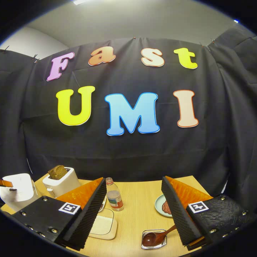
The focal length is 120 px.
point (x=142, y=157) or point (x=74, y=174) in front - Point (x=74, y=174)
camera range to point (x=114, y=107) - 73.2 cm
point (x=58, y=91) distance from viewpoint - 74.1 cm
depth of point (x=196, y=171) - 68.0 cm
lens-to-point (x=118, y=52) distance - 72.6 cm
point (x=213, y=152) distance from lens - 66.2 cm
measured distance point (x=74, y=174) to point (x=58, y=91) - 70.1 cm
